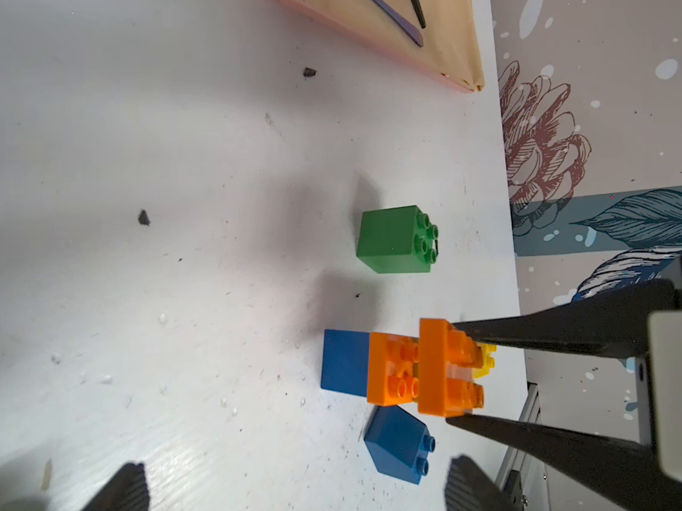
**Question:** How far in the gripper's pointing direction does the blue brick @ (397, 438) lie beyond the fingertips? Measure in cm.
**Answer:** Approx. 11.9 centimetres.

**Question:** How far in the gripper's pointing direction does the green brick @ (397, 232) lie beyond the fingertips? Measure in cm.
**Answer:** Approx. 17.2 centimetres.

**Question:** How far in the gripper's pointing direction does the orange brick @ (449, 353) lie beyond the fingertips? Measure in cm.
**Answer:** Approx. 7.6 centimetres.

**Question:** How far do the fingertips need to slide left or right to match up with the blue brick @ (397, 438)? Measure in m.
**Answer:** That's 0.067 metres right.

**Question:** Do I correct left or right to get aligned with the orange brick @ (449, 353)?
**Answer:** Right, judging by the image.

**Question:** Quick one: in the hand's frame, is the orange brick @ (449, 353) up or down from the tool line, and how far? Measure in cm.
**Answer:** Go 3.1 centimetres down.

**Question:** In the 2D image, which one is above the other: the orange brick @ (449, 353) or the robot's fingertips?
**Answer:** In the 2D image, the orange brick @ (449, 353) is above the robot's fingertips.

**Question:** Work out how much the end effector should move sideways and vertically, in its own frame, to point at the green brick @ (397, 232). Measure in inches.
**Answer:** The gripper should go 2.6 inches right and 0.8 inches down.

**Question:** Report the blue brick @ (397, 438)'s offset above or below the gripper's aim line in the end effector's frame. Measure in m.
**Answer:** For the arm to point straight at the blue brick @ (397, 438), its up/down shift in the gripper's own frame is 0.133 metres down.

